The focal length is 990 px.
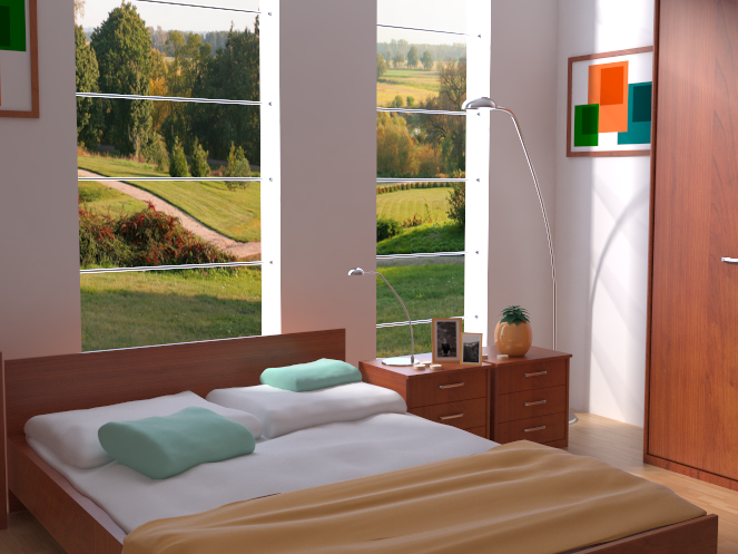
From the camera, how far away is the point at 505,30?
16.4 feet

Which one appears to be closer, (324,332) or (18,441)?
(18,441)

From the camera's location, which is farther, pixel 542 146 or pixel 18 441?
pixel 542 146

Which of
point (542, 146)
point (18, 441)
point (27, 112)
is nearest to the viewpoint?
point (18, 441)

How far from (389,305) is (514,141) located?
2.10 meters

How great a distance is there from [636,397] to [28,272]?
290cm

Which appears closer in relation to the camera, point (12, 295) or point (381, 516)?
point (381, 516)

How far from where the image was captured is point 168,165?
20.5 feet

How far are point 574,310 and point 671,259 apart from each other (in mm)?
1175

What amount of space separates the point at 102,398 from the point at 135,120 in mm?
2794

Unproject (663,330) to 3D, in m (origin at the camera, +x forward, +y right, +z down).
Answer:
(4.11, 1.23, 0.22)

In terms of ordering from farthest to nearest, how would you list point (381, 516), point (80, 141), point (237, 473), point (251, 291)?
point (251, 291), point (80, 141), point (237, 473), point (381, 516)

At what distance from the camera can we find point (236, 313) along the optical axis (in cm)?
654

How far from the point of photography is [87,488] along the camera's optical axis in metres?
2.95

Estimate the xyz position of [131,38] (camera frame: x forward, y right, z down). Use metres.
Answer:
(6.08, -1.46, -1.47)

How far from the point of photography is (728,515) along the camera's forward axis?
3.58 metres

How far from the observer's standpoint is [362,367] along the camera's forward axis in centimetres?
426

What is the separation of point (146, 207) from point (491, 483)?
12.8 ft

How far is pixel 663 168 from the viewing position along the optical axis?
4.07 m

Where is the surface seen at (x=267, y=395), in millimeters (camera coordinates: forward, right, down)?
(3745, -382, 445)

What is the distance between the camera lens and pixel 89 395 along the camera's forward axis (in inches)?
147

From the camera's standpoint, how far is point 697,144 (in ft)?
12.9

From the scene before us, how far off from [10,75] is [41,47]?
16 centimetres
